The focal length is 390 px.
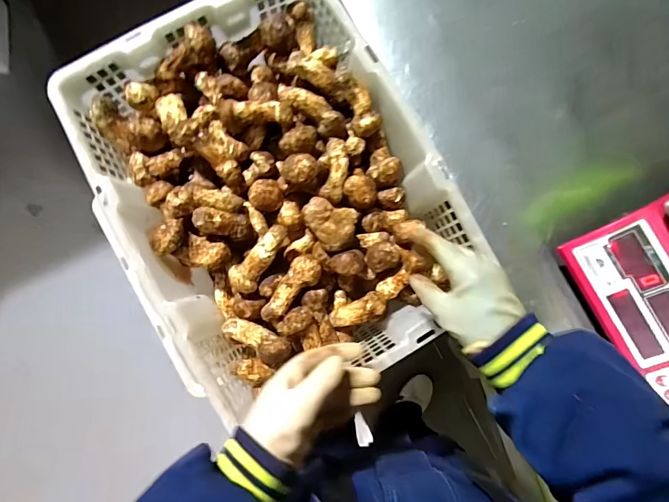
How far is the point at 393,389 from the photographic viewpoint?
3.964 feet

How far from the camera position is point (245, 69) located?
0.518m

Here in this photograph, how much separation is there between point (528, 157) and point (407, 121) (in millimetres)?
171

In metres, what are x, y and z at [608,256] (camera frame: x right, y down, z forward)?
(0.313, 0.006, 0.443)

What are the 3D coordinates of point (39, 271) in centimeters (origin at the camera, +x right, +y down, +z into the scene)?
(-109.0, 7.6, 143.2)

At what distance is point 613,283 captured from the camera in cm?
44.6

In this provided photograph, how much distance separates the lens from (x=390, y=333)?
1.602 ft

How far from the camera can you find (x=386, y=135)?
52.1 cm

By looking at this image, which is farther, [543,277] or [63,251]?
[63,251]

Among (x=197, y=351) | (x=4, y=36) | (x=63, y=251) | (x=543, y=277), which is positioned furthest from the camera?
(x=63, y=251)

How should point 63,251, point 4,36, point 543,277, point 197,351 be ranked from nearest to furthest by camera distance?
point 197,351
point 543,277
point 4,36
point 63,251

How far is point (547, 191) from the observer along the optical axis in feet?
1.646

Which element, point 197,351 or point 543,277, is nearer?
point 197,351

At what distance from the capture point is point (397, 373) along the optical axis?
1220mm

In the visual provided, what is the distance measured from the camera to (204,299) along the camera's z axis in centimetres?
50.2

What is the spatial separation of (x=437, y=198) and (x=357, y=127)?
0.135m

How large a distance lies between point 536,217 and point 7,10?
1577 millimetres

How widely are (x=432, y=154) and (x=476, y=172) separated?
3.37 inches

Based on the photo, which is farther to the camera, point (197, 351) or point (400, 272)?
point (400, 272)

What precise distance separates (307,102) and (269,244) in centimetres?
18.3

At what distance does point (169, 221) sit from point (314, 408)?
273 millimetres

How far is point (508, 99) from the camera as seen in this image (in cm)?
50.7

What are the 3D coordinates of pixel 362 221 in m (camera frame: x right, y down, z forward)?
(0.037, -0.039, 0.512)
